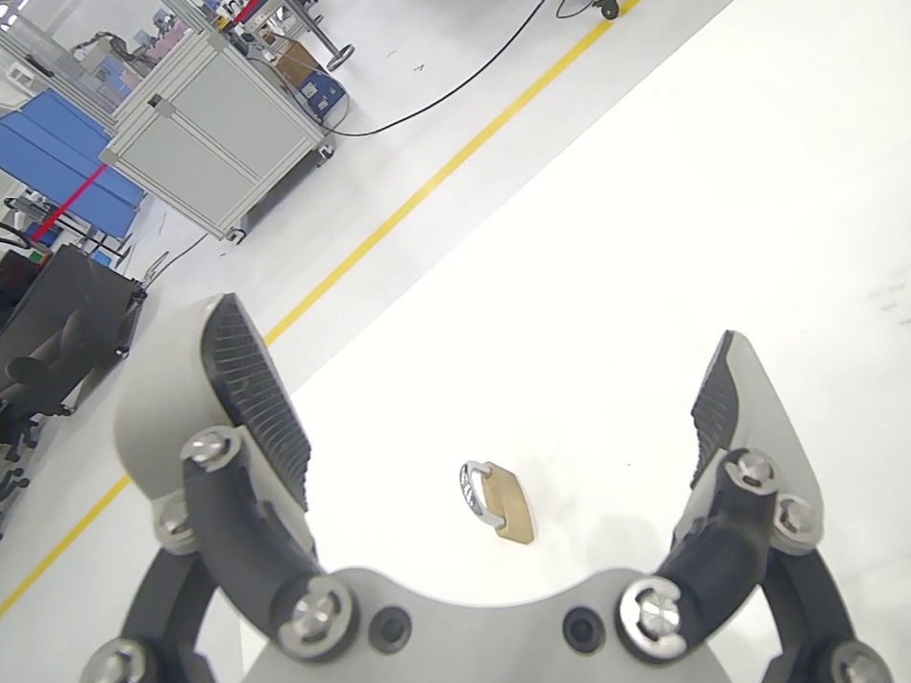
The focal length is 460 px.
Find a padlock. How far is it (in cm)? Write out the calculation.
Location: (499, 500)
Edge pixels: (478, 462), (519, 544)
Size in the image = sqrt((519 - 478)^2 + (544 - 462)^2) = 92 px
Actual size ≈ 5.3 cm
Distance = focal length * actual size / size in the image = 460 * 5.3 / 92 = 26.5 cm
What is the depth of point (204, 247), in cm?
323.8
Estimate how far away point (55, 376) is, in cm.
280.1
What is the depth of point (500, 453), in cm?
32.0
